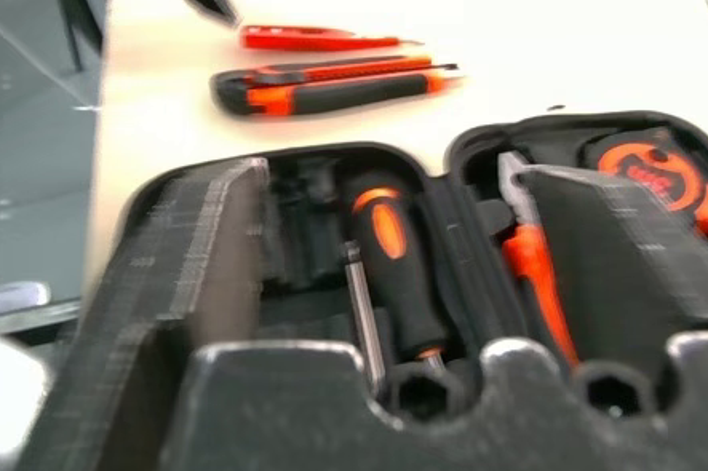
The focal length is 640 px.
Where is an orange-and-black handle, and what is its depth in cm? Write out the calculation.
Position in the image: (384, 230)
Edges: (368, 276), (424, 257)
Apparent span = √((424 - 368)² + (276 - 257)²) = 59 px
Real span ≈ 2.5 cm
Depth = focal length · real span / apparent span = 640 · 2.5 / 59 = 27.1 cm
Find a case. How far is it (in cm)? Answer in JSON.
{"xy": [213, 417], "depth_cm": 5.6}
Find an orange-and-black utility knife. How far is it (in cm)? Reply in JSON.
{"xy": [646, 157], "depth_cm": 30.5}
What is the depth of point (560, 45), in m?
0.426
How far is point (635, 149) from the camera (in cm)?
30.9
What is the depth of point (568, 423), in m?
0.054
